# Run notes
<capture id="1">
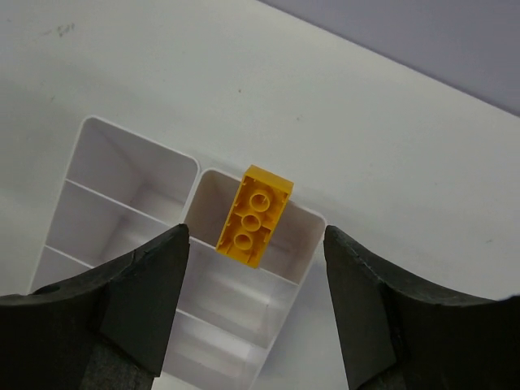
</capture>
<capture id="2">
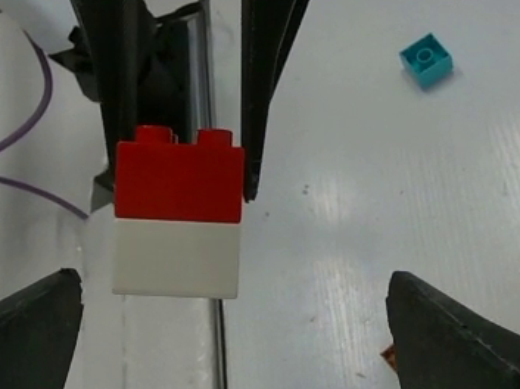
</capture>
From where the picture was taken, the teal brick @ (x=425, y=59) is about 0.494 metres away.
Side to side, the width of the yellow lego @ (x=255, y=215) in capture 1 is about 0.031 metres.
